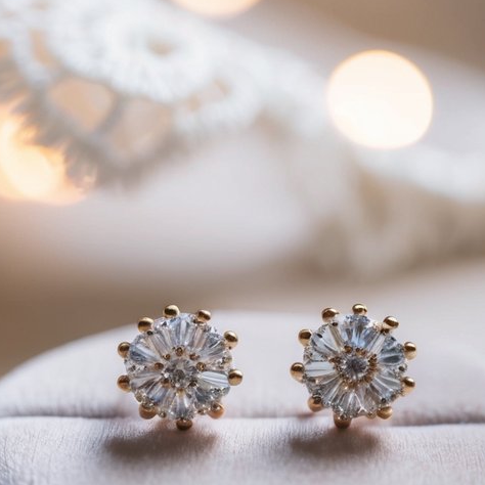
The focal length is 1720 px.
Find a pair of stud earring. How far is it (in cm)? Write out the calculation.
Location: (207, 369)
Endpoints: (125, 367), (413, 357)
Span in the image = √((413 − 125)² + (367 − 357)²) = 288 px
Physical span ≈ 2.4 cm
Distance = focal length × physical span / span in the image = 1720 × 2.4 / 288 = 14.3 cm
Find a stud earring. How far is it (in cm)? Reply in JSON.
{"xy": [178, 367], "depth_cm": 14.0}
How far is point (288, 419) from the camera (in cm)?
14.3
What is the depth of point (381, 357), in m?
0.14
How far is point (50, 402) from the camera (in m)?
0.14
